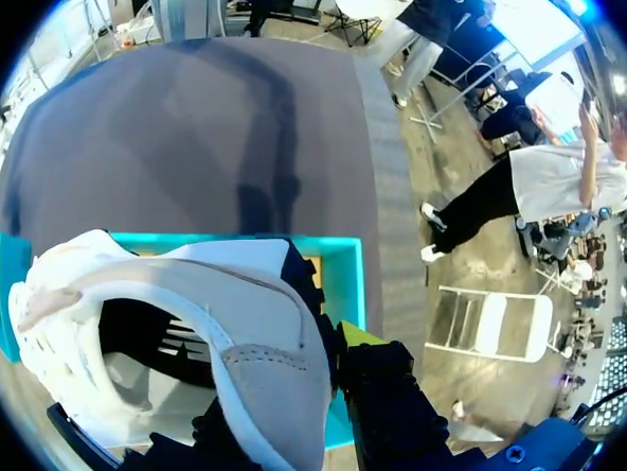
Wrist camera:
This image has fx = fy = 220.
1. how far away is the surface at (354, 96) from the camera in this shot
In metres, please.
0.509 m
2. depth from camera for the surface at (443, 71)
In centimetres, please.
194.8 cm
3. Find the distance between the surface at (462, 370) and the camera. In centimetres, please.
138.6 cm
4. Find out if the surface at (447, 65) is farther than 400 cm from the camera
No
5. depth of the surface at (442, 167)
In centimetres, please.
168.1 cm
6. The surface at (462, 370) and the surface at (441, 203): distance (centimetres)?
150.1 cm
